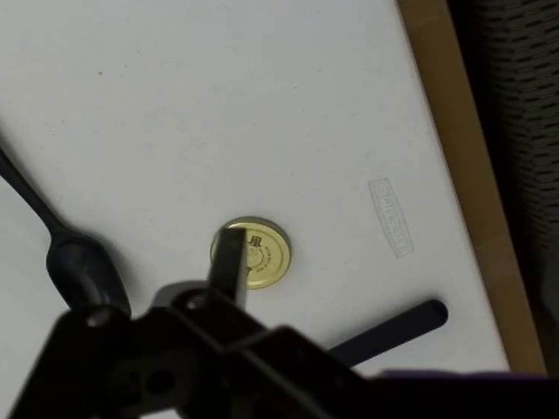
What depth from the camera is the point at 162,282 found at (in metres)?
0.482

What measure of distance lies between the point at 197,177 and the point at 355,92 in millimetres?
137

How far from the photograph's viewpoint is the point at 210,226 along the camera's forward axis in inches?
17.83

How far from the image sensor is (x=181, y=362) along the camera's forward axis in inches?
4.50

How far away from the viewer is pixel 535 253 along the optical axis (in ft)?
1.790

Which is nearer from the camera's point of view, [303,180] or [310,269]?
[303,180]

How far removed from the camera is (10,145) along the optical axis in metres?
0.421

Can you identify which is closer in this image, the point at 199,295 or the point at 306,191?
the point at 199,295

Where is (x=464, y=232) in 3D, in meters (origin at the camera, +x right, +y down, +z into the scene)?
(0.152, 0.019, 0.451)

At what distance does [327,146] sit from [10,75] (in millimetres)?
231

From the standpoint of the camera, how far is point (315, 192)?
1.423 feet

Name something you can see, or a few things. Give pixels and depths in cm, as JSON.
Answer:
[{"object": "lid", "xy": [267, 256], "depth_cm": 45.3}]

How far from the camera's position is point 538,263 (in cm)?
55.0

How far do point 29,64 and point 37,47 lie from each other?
0.58 inches

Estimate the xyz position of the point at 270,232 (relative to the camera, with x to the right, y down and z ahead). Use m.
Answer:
(-0.007, 0.019, 0.444)

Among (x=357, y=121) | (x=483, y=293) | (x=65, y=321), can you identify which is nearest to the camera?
(x=65, y=321)

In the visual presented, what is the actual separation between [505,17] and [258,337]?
1.387ft

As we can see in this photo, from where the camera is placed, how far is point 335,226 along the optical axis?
44.8 cm
